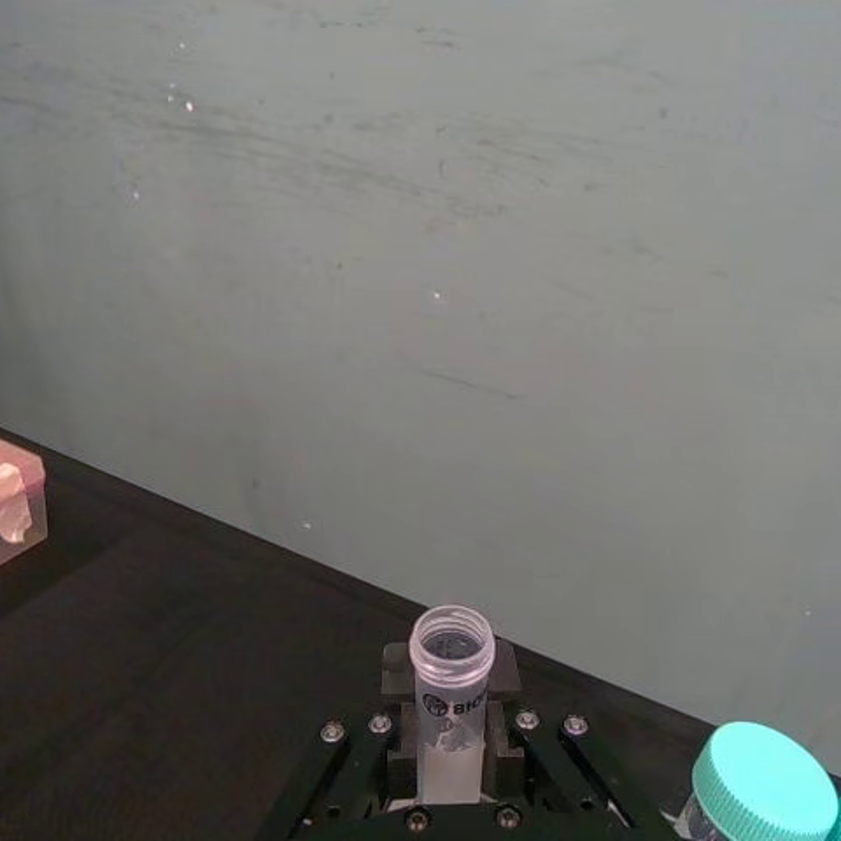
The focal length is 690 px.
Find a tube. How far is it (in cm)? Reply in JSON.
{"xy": [451, 675], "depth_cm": 14.2}
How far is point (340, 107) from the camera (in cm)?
66.2
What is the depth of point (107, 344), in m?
0.904
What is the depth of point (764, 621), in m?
0.714
